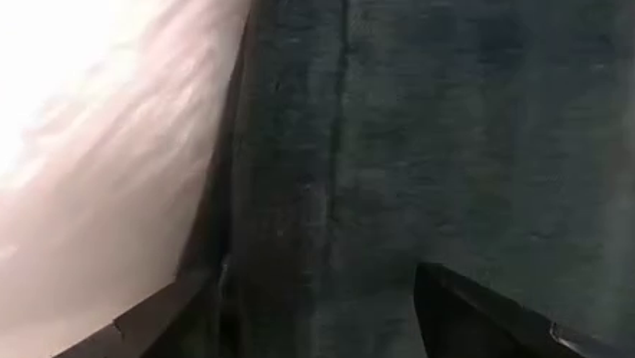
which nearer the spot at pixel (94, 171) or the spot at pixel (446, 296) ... the spot at pixel (446, 296)
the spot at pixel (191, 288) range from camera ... 8.7 cm
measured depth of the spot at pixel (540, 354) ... 6.5 cm
